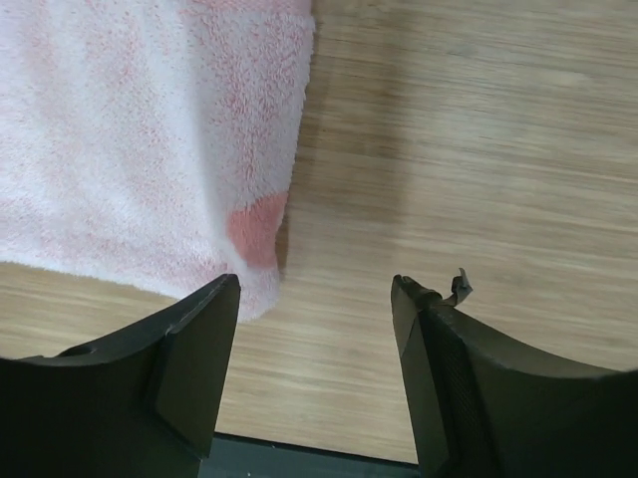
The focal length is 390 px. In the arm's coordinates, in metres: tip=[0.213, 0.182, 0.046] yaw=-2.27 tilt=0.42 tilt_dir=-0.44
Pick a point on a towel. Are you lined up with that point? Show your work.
Towel: pixel (152, 112)
Spot straight below the gripper: (323, 242)
Gap right in the picture ≈ -0.061 m
Gap up in the picture ≈ 0.060 m
Picture right, in the arm's axes = (cos(yaw), sin(yaw)) = (cos(-2.27), sin(-2.27)) = (-0.644, -0.765)
Picture up, in the arm's axes = (-sin(yaw), cos(yaw)) = (0.765, -0.644)
Move = gap right × picture right + gap up × picture up = -0.061 × (-0.644, -0.765) + 0.060 × (0.765, -0.644) = (0.085, 0.008) m
New position = tip + move = (0.213, 0.182) + (0.085, 0.008) = (0.298, 0.190) m
Length of the move = √(0.085² + 0.008²) = 0.085 m
Lined up (within 0.02 m)? 0.085 ≥ 0.02, so no
